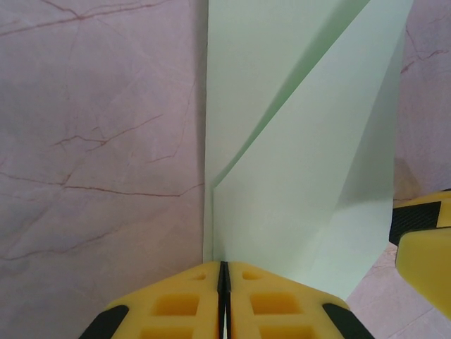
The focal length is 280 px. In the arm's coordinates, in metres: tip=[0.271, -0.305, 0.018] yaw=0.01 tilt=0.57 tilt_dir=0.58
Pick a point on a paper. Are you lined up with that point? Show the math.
Paper: at (304, 72)
Spot straight below the gripper: (221, 272)
Offset right in the picture ~ 0.031 m
Offset up in the picture ~ 0.068 m
Picture right, in the arm's axes = (cos(yaw), sin(yaw)) = (cos(0.01), sin(0.01)) = (1.000, 0.010)
Picture up, in the arm's axes = (-sin(yaw), cos(yaw)) = (-0.010, 1.000)
Move = offset right * picture right + offset up * picture up = 0.031 * (1.000, 0.010) + 0.068 * (-0.010, 1.000) = (0.030, 0.068) m
New position = tip + move = (0.271, -0.305) + (0.030, 0.068) = (0.301, -0.237) m
Distance to move = sqrt(0.030**2 + 0.068**2) = 0.074 m
Lined up (within 0.02 m)? 0.074 >= 0.02, so no
